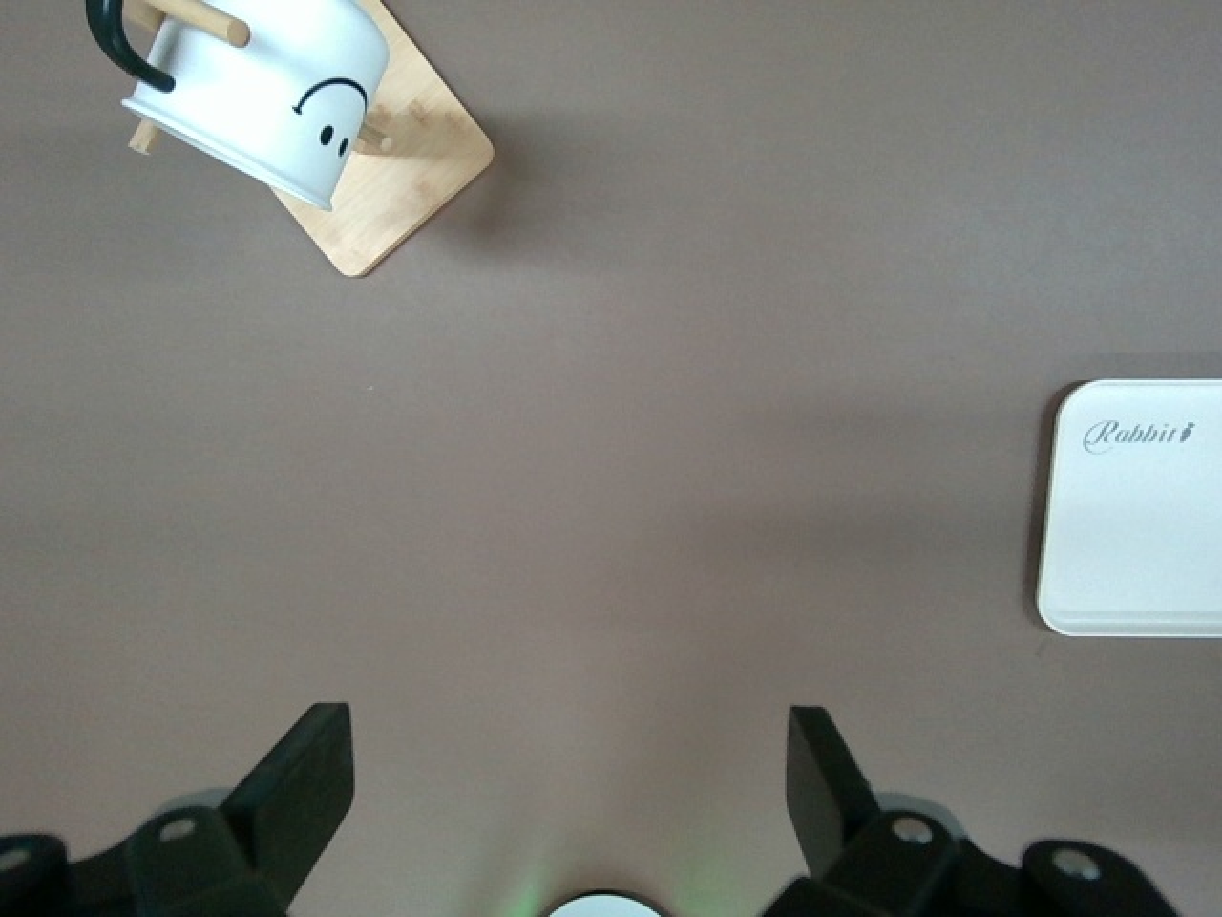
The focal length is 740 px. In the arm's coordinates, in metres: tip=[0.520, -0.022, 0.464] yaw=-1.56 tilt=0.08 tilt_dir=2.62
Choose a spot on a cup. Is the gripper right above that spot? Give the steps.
Cup: at (273, 106)
Spot straight below the gripper: (628, 451)
Offset right in the image: about -0.144 m
Offset up in the image: about 0.194 m
Image right, in the arm's axes = (cos(yaw), sin(yaw)) = (cos(-1.56), sin(-1.56)) = (0.011, -1.000)
Image up, in the arm's axes = (-sin(yaw), cos(yaw)) = (1.000, 0.011)
Move = offset right * image right + offset up * image up = -0.144 * (0.011, -1.000) + 0.194 * (1.000, 0.011) = (0.192, 0.146) m
Goal = tip + move = (0.520, -0.022) + (0.192, 0.146) = (0.712, 0.124) m
Length of the move = sqrt(0.192^2 + 0.146^2) = 0.241 m
Lined up (within 0.02 m)? 0.241 >= 0.02, so no
